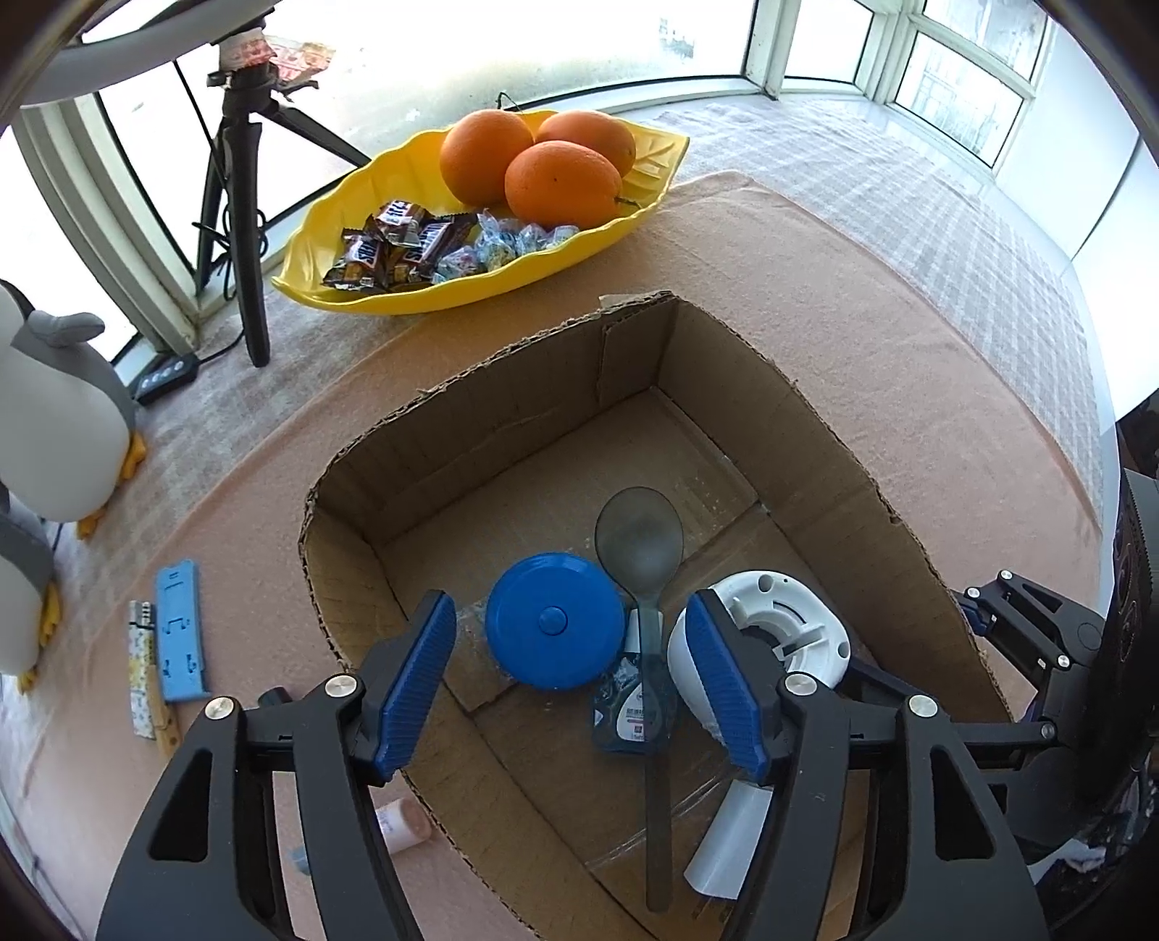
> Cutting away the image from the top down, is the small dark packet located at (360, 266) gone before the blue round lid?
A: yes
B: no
A
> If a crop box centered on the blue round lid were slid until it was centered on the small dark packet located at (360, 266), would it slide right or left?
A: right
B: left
B
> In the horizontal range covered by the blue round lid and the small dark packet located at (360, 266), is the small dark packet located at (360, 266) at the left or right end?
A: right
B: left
B
